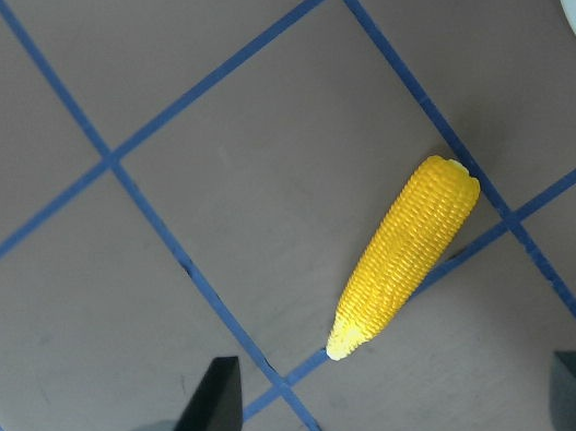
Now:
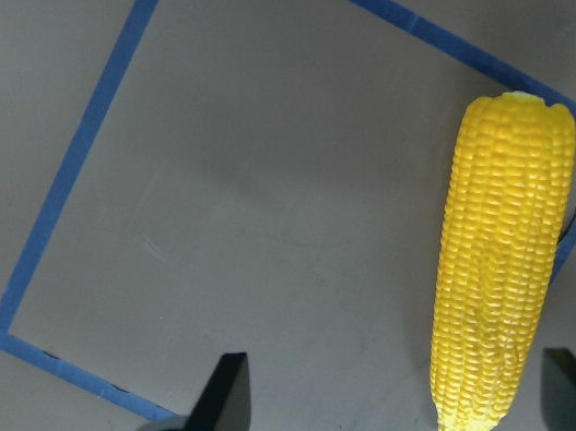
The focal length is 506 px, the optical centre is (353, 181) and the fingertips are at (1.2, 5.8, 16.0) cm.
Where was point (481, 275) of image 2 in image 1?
[391, 247]
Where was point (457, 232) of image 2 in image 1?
[390, 220]
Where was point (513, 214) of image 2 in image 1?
[422, 221]
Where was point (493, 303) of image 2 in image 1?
[391, 265]
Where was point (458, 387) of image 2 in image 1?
[352, 306]
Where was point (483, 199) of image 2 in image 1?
[411, 207]
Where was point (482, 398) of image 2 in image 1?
[362, 317]
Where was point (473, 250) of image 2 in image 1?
[394, 232]
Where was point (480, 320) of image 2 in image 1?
[380, 271]
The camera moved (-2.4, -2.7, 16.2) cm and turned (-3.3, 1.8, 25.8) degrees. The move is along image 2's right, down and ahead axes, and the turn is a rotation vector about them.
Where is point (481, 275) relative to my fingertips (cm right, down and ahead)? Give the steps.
Match in image 1: (391, 247)
Lens distortion: small
With the camera's turn undone = (391, 247) rotated by (3.3, -1.8, -25.8) degrees = (394, 199)
Shift in x = 394 - 481 = -87 px
Pixels from centre = 394 - 353 = 41 px
Depth = (focal length × move right - pixels from centre × move ahead) / shift = (506 × (-2.4) - 41 × 16.2) / (-87) = (-1214.4 - 664.2) / (-87) = -1878.6 / (-87) = 21.6 cm
Right of the camera = (x - centre x) × depth / focal length = (481 - 353) × 21.6 / 506 = 5.5 cm
Down from the camera = (y - centre y) × depth / focal length = (275 - 181) × 21.6 / 506 = 4.0 cm
Offset = (right, down, depth) - fingertips = (5.5, 4.0, 21.6) - (1.2, 5.8, 16.0) = (4.3, -1.8, 5.6) cm
Between the fingers? no
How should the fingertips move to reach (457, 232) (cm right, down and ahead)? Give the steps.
Match in image 1: (390, 220)
Lens distortion: small
With the camera's turn undone = (390, 220) rotated by (3.3, -1.8, -25.8) degrees = (381, 175)
Shift in x = 381 - 457 = -76 px
Pixels from centre = 381 - 353 = 28 px
Depth = (focal length × move right - pixels from centre × move ahead) / shift = (506 × (-2.4) - 28 × 16.2) / (-76) = (-1214.4 - 453.6) / (-76) = -1668 / (-76) = 21.9 cm
Right of the camera = (x - centre x) × depth / focal length = (457 - 353) × 21.9 / 506 = 4.5 cm
Down from the camera = (y - centre y) × depth / focal length = (232 - 181) × 21.9 / 506 = 2.2 cm
Offset = (right, down, depth) - fingertips = (4.5, 2.2, 21.9) - (1.2, 5.8, 16.0) = (3.3, -3.6, 5.9) cm
Between the fingers? no
